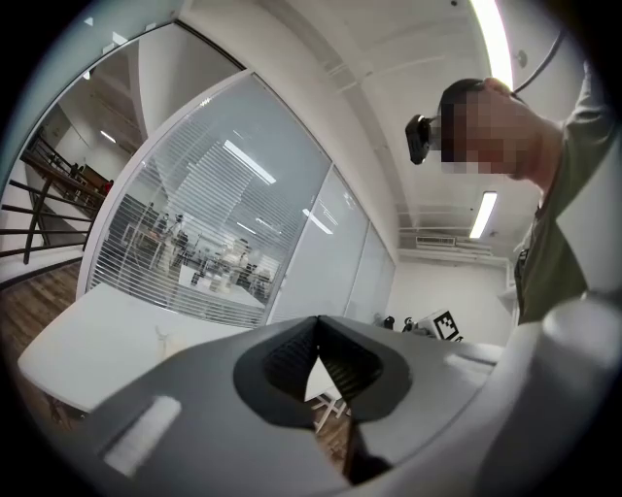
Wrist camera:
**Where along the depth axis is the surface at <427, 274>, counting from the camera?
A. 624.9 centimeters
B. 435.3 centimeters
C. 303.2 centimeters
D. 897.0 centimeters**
C. 303.2 centimeters

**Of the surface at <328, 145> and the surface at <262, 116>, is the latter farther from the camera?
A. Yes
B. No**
B. No

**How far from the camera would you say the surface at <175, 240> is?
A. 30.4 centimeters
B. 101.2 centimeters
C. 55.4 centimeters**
C. 55.4 centimeters

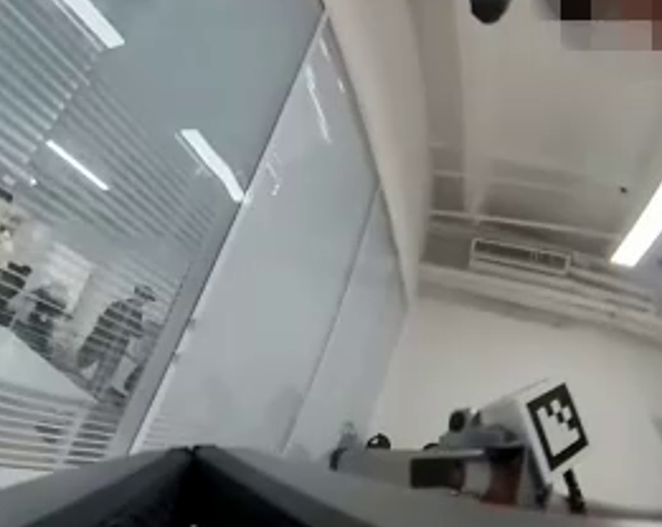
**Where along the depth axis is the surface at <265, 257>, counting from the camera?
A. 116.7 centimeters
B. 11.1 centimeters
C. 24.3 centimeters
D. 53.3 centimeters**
A. 116.7 centimeters

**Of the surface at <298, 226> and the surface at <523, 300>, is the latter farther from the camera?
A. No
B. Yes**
B. Yes

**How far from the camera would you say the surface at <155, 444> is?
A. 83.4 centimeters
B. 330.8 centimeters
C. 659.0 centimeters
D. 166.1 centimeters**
A. 83.4 centimeters

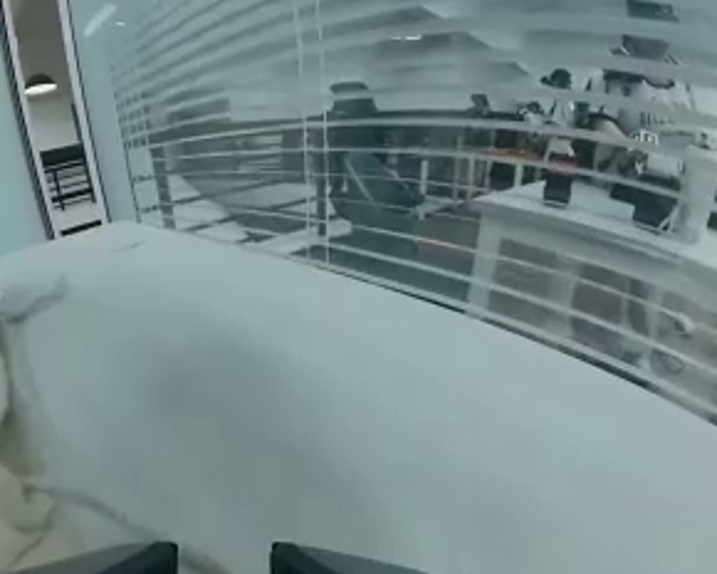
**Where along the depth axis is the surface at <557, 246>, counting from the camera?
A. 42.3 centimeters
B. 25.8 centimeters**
B. 25.8 centimeters

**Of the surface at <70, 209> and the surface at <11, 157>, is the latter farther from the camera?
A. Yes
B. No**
B. No

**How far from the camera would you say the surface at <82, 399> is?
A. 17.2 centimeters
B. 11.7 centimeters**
A. 17.2 centimeters

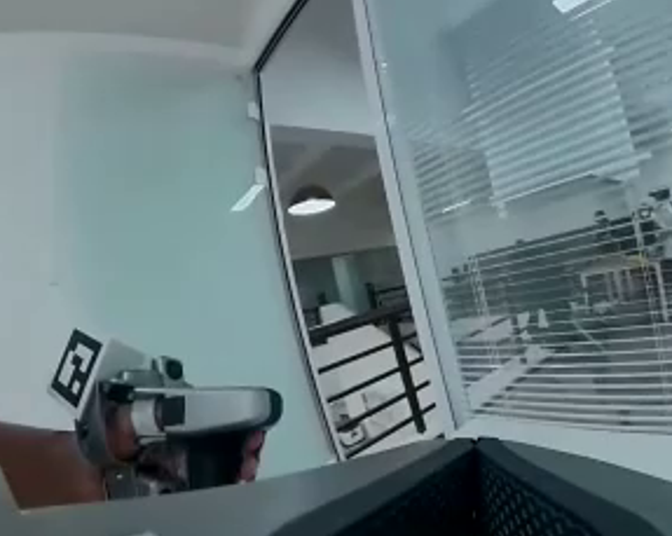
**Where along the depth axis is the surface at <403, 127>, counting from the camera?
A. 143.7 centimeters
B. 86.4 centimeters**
B. 86.4 centimeters

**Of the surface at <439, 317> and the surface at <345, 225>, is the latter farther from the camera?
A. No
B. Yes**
B. Yes

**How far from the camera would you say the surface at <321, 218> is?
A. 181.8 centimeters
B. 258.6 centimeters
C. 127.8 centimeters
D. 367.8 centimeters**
B. 258.6 centimeters

